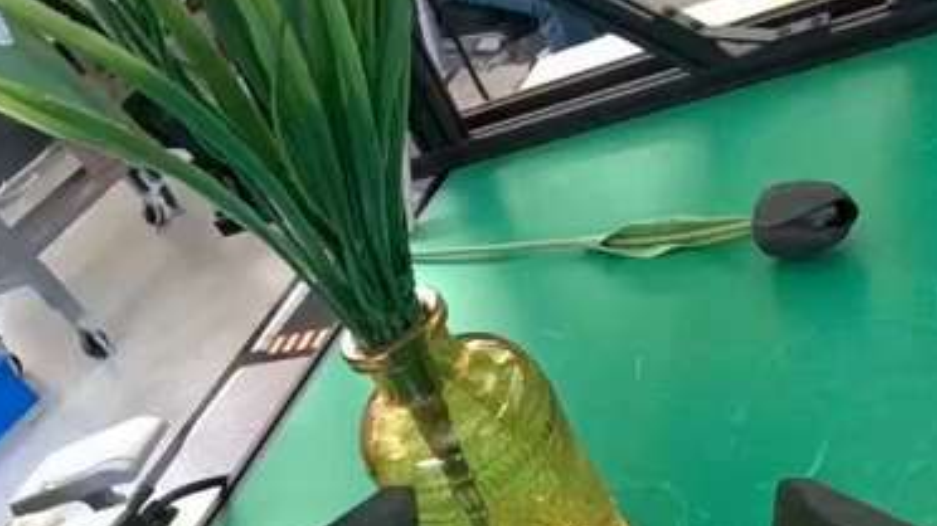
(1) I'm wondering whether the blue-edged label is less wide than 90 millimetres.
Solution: not found
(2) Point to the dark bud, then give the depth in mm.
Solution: (x=804, y=217), 360 millimetres
